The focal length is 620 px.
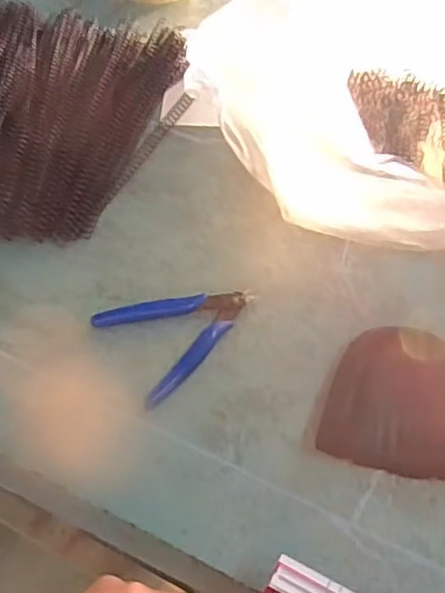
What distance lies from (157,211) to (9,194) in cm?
12.6

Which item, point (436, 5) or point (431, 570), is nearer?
point (431, 570)

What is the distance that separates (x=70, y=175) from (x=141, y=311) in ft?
0.48

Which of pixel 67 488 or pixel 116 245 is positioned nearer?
pixel 67 488

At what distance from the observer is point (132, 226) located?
1.761 feet

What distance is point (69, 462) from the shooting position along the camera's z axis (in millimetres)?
416

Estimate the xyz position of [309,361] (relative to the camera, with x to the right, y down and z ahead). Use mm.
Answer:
(64, 48, 463)

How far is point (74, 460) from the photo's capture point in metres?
0.42

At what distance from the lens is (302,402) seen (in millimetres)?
443

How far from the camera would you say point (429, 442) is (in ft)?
1.33

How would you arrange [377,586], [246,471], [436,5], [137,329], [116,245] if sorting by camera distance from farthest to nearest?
[436,5], [116,245], [137,329], [246,471], [377,586]

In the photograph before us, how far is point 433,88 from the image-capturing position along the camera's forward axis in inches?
24.88

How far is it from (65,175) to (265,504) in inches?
12.51

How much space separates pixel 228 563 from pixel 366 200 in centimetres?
28.8

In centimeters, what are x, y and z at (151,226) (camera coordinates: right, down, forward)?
(-6.2, -6.0, 53.9)

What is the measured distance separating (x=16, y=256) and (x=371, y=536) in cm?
34.8

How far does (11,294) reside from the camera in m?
0.50

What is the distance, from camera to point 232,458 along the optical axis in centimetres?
41.8

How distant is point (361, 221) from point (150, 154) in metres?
0.21

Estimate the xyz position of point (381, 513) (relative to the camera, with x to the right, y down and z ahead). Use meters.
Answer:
(0.101, 0.139, 0.401)

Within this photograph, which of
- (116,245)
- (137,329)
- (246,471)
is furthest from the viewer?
(116,245)

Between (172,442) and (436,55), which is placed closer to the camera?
(172,442)

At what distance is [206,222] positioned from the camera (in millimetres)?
546
